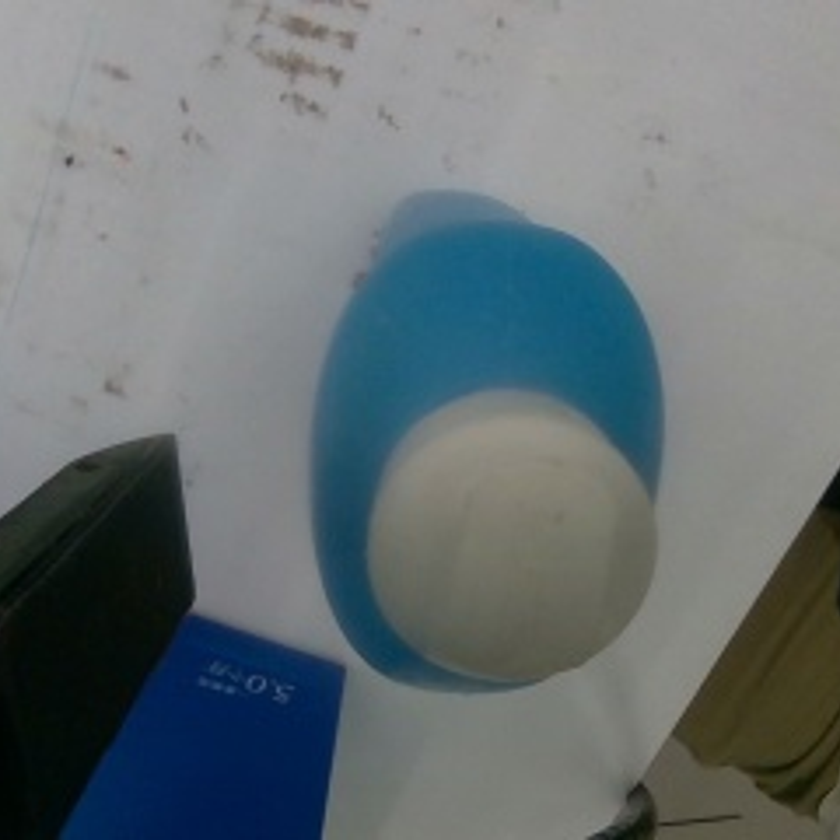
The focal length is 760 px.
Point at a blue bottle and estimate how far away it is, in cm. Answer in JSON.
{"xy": [491, 404], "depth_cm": 8.6}
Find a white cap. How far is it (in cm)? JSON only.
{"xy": [512, 547], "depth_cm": 7.6}
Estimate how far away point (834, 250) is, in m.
0.261
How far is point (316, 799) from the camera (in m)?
0.231
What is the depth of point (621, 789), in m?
0.326
